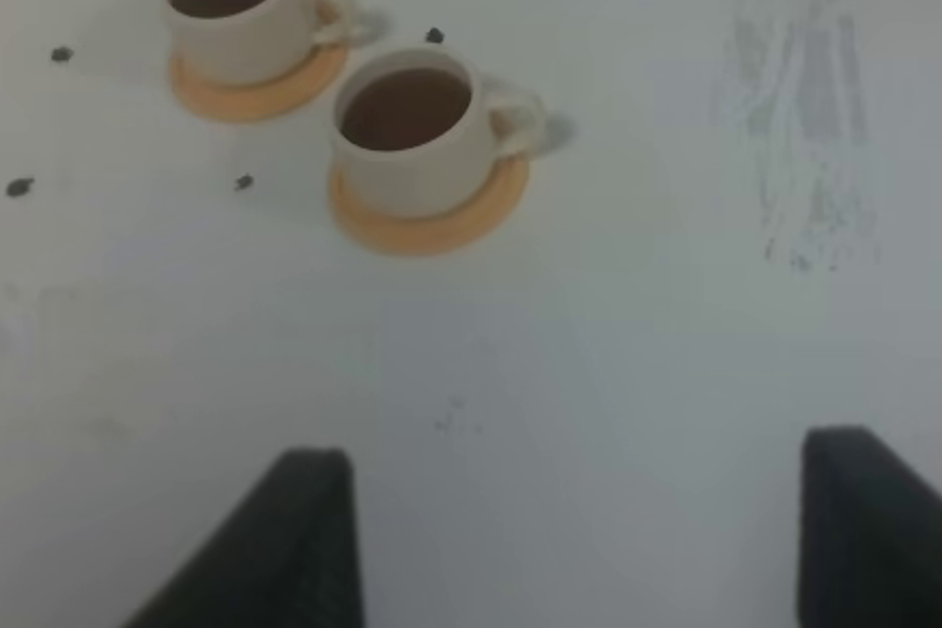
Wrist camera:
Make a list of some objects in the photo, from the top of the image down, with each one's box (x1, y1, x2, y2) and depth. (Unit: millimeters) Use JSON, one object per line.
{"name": "orange round coaster", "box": [168, 4, 348, 125], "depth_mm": 505}
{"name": "white coffee cup", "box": [331, 45, 546, 219], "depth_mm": 436}
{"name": "orange round coaster", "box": [329, 155, 529, 256], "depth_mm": 463}

